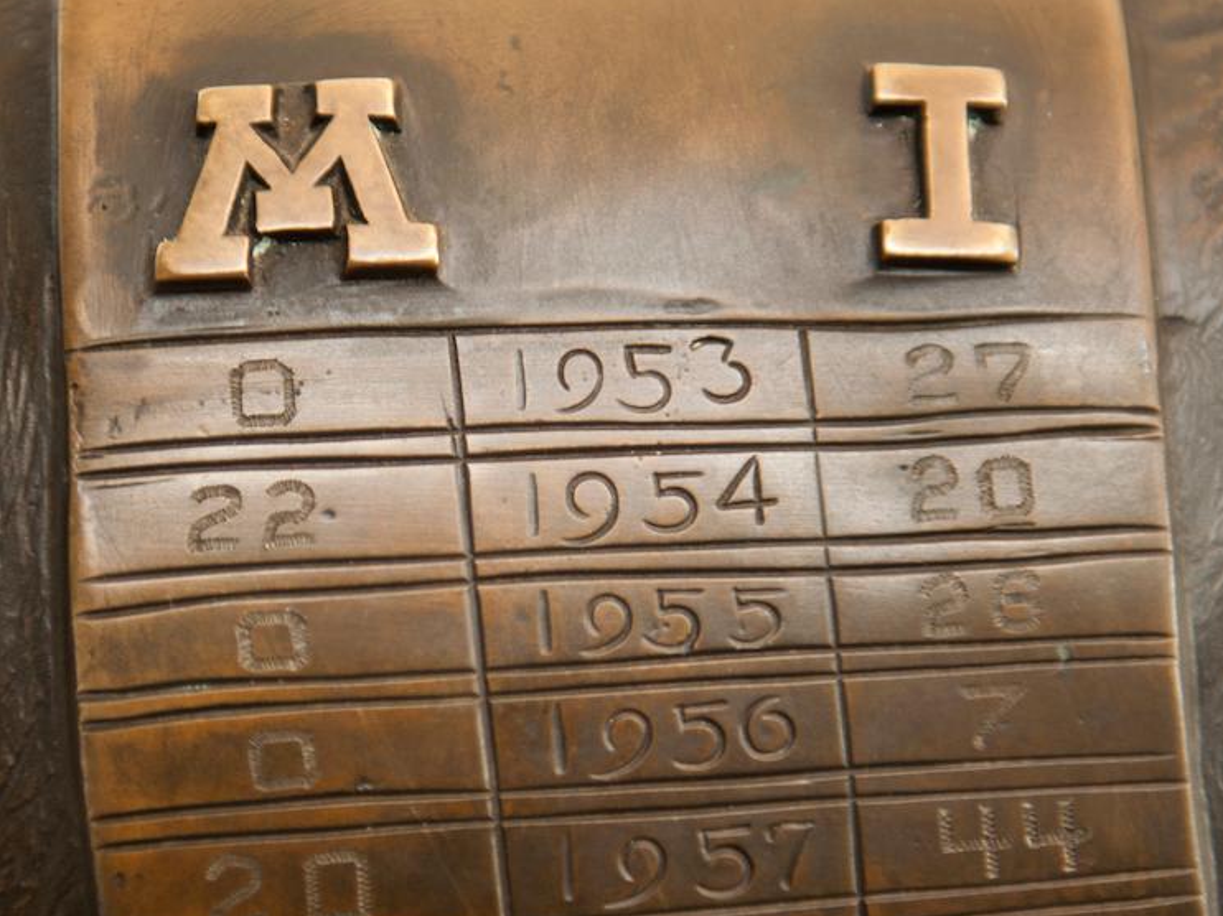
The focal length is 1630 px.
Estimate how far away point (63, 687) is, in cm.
14.8
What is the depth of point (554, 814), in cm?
14.6
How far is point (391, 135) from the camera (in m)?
0.154
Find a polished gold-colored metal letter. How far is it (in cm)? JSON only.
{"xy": [295, 186], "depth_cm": 15.0}
